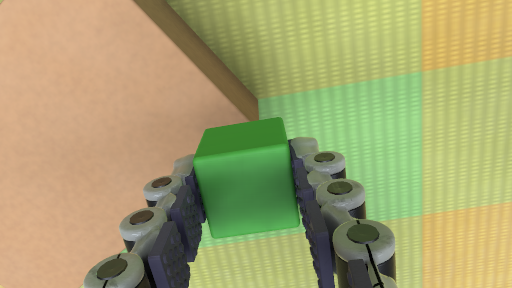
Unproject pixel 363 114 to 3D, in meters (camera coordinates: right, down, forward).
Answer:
(0.088, -0.024, 0.299)

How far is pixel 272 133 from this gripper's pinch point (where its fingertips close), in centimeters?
2.5

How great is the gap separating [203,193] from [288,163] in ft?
0.118

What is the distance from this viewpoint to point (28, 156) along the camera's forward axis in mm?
228

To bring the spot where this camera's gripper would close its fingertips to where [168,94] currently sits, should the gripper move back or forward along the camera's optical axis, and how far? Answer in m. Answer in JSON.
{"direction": "forward", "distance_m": 0.065}

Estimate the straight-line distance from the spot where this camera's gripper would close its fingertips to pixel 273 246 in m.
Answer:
0.214

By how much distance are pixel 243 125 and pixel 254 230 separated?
0.048m

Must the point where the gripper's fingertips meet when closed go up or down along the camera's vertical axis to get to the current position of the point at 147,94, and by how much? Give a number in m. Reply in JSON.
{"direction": "up", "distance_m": 0.047}

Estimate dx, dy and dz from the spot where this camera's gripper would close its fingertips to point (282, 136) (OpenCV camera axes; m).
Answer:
(0.014, -0.021, -0.003)

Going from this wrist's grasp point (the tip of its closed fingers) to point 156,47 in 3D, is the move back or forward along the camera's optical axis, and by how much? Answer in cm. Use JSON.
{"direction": "forward", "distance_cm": 5.5}

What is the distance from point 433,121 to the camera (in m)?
0.302

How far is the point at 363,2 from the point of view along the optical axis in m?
0.267

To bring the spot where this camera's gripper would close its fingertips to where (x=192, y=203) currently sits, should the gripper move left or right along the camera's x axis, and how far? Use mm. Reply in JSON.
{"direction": "left", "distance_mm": 20}

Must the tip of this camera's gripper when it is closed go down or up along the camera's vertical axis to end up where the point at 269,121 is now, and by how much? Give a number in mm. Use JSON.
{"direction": "up", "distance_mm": 28}

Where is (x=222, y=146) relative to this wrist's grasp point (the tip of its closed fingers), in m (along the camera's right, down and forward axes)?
(-0.010, -0.017, -0.002)

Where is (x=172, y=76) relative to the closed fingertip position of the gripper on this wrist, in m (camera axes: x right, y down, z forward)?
(-0.045, -0.057, 0.061)

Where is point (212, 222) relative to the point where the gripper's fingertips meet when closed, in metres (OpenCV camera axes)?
(-0.015, 0.014, 0.001)

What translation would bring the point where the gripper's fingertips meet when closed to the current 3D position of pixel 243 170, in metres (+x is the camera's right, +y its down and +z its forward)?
(-0.002, -0.008, -0.008)

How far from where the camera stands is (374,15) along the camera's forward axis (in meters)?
0.271

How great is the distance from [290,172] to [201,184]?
0.035m
